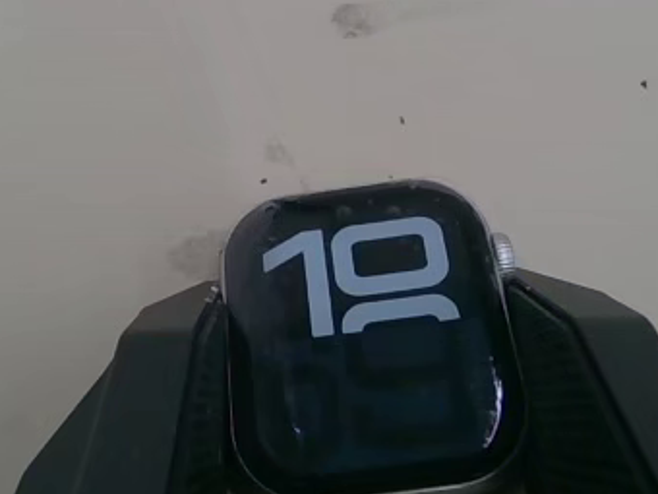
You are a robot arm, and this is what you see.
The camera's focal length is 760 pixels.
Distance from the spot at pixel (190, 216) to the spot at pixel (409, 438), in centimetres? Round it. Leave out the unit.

5

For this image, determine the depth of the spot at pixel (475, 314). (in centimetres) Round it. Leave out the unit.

9

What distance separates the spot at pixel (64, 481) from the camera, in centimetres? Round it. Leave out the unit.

6

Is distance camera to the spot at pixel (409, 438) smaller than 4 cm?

No

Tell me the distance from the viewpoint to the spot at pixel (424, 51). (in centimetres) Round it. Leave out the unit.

13

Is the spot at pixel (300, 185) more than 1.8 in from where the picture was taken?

Yes

